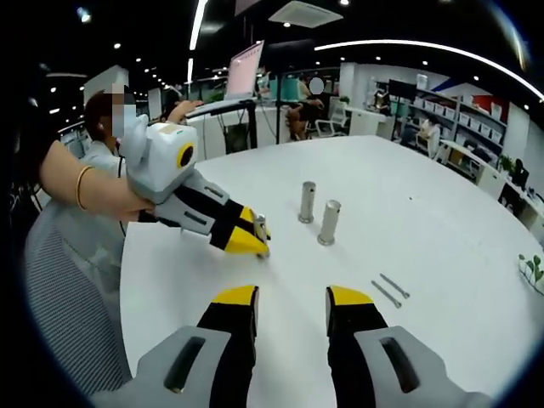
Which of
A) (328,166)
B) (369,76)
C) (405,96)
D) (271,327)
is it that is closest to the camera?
(271,327)

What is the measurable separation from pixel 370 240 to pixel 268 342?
0.204 m

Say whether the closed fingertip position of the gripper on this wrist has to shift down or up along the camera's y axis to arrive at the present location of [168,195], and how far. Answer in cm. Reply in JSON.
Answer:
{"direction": "up", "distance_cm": 7.4}

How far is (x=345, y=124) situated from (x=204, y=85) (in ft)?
12.971

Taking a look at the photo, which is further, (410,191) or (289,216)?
(410,191)

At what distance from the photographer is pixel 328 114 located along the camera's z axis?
2.364m

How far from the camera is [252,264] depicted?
0.220 m

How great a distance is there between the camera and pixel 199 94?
12.751ft

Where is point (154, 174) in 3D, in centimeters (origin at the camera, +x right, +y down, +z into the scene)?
(-11.3, -2.9, 12.7)

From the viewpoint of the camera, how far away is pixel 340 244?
24.8 centimetres

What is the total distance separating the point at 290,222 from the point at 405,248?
0.636ft

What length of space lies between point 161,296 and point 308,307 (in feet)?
0.584

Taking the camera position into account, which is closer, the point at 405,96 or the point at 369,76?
the point at 405,96

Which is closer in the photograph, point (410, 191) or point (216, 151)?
point (410, 191)

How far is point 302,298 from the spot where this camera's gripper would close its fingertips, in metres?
0.070

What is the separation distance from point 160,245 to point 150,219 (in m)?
0.076

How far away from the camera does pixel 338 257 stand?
0.753ft

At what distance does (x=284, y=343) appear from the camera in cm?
13.8

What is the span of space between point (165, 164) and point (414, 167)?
28.75 inches

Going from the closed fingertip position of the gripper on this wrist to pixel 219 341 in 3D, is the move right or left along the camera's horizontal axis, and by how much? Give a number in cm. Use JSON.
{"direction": "left", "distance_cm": 2.9}

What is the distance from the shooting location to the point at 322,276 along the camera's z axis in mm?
205

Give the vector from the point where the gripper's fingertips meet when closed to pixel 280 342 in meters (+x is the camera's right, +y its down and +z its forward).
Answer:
(-0.006, 0.069, 0.014)

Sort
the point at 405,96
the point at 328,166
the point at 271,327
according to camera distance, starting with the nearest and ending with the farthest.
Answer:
the point at 271,327 → the point at 328,166 → the point at 405,96

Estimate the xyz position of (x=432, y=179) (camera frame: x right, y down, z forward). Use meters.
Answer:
(0.519, -0.099, 0.464)

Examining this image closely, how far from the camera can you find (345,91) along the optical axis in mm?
4986

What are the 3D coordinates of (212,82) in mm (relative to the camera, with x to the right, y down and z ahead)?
(-2009, -3578, 3946)

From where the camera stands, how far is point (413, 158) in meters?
0.637
